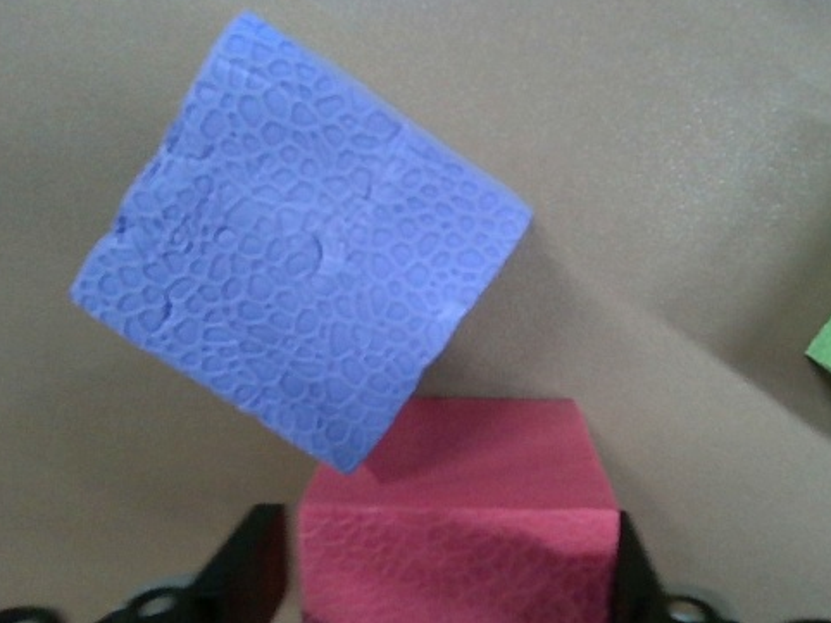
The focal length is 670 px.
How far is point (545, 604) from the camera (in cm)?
12.5
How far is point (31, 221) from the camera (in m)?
0.169
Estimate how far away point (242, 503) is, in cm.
18.2
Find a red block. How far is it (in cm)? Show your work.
Pixel: (452, 563)
Edge pixels: (297, 553), (616, 553)
Size in the image = 616 - 297 = 319 px
Actual size ≈ 5.9 cm
Depth = focal length · actual size / size in the image = 670 · 5.9 / 319 = 12.4 cm
